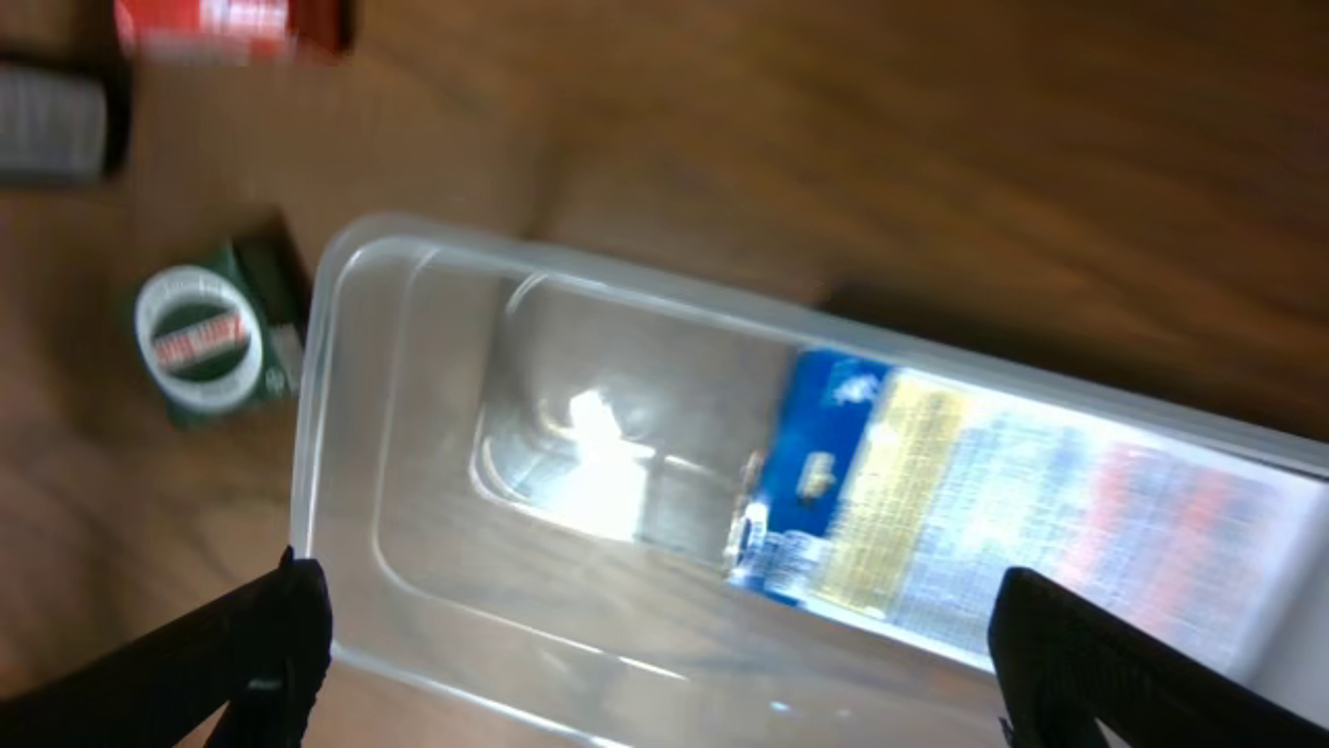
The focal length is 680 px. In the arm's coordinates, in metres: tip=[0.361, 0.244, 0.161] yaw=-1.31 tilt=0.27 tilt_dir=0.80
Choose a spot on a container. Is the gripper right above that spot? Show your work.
Container: pixel (547, 383)
Spot straight below the gripper: (723, 377)
Offset right in the image: about -0.072 m
Offset up in the image: about -0.006 m
Image right, in the arm's axes = (cos(yaw), sin(yaw)) = (cos(-1.31), sin(-1.31)) = (0.258, -0.966)
Image up, in the arm's axes = (-sin(yaw), cos(yaw)) = (0.966, 0.258)
Move = offset right * image right + offset up * image up = -0.072 * (0.258, -0.966) + (-0.006) * (0.966, 0.258) = (-0.024, 0.068) m
Goal = tip + move = (0.361, 0.244) + (-0.024, 0.068) = (0.337, 0.312) m
Distance to move = sqrt((-0.024)^2 + 0.068^2) = 0.072 m
Lined up (within 0.02 m)? 0.072 >= 0.02, so no
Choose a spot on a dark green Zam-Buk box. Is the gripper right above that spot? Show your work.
Dark green Zam-Buk box: pixel (223, 304)
Spot straight below the gripper: (723, 377)
Offset right in the image: about -0.195 m
Offset up in the image: about 0.027 m
Image right, in the arm's axes = (cos(yaw), sin(yaw)) = (cos(-1.31), sin(-1.31)) = (0.258, -0.966)
Image up, in the arm's axes = (-sin(yaw), cos(yaw)) = (0.966, 0.258)
Move = offset right * image right + offset up * image up = -0.195 * (0.258, -0.966) + 0.027 * (0.966, 0.258) = (-0.024, 0.195) m
Goal = tip + move = (0.361, 0.244) + (-0.024, 0.195) = (0.337, 0.439) m
Distance to move = sqrt((-0.024)^2 + 0.195^2) = 0.196 m
Lined up (within 0.02 m)? 0.196 >= 0.02, so no
